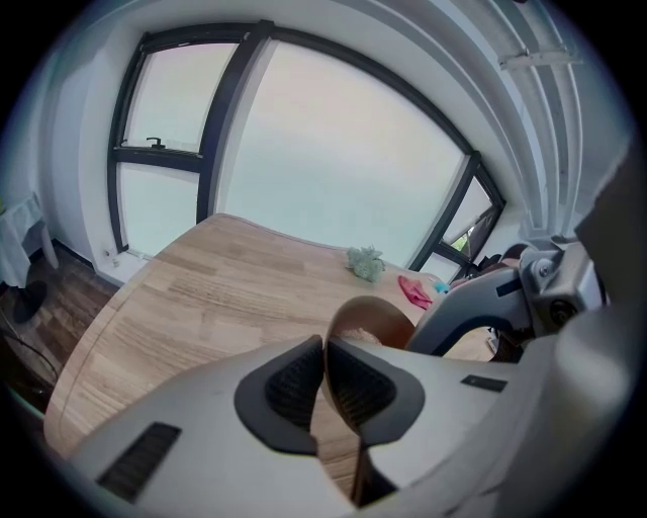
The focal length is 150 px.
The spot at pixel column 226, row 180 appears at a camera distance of 74.9 cm.
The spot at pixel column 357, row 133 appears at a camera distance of 71.7 cm.
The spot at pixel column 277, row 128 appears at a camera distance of 65.6 cm.
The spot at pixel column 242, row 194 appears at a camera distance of 80.5 cm.
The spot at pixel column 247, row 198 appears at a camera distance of 82.2 cm.
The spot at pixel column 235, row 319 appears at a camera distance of 23.0 cm.
